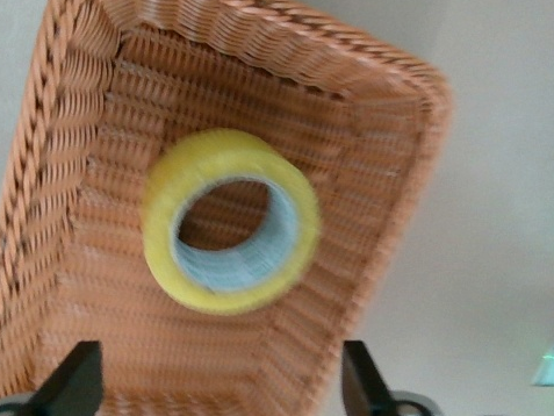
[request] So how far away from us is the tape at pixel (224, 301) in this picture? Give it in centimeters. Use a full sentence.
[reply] Along the camera's viewing axis, the tape at pixel (224, 301) is 29.0 cm out.
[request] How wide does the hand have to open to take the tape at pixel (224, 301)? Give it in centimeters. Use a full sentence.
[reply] The real width of the tape at pixel (224, 301) is roughly 11.0 cm.
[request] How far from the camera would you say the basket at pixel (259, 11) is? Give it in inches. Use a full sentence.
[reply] The basket at pixel (259, 11) is at a depth of 9.1 in.
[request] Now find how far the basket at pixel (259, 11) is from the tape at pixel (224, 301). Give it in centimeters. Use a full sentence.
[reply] A string stretched from the tape at pixel (224, 301) to the basket at pixel (259, 11) would measure 17.6 cm.
